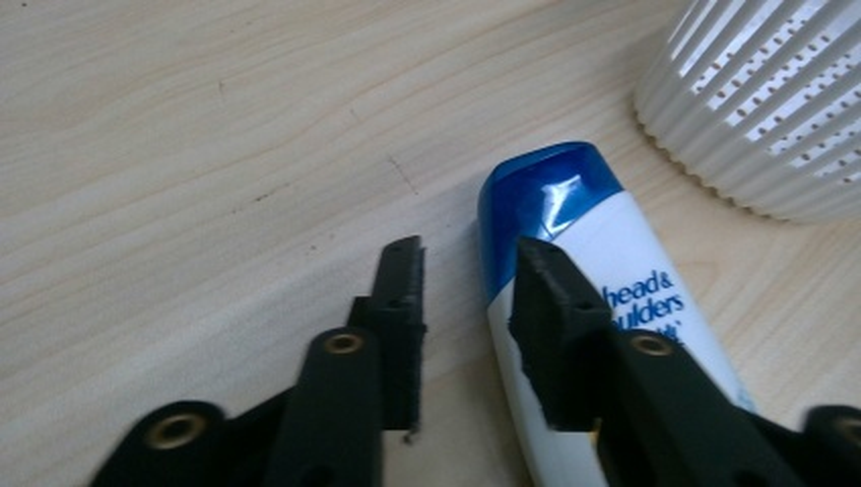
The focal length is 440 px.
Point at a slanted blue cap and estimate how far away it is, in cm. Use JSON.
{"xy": [549, 185], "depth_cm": 11.8}
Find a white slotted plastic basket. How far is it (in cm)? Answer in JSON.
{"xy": [748, 92], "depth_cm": 13.4}
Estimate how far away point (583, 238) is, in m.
0.112
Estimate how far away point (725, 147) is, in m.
0.151
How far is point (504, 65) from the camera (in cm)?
18.8
